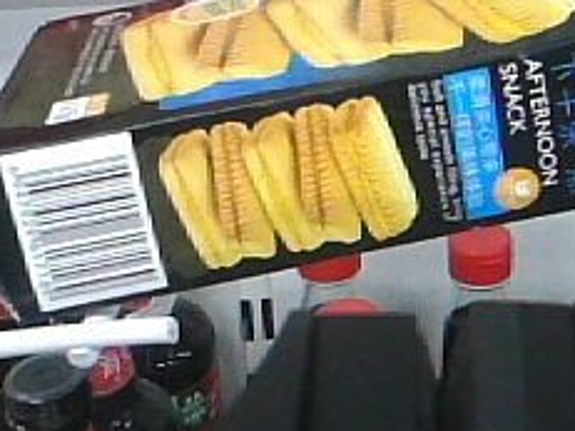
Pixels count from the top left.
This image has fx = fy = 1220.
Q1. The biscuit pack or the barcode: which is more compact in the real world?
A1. The barcode

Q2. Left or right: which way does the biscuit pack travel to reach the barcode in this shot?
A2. Left

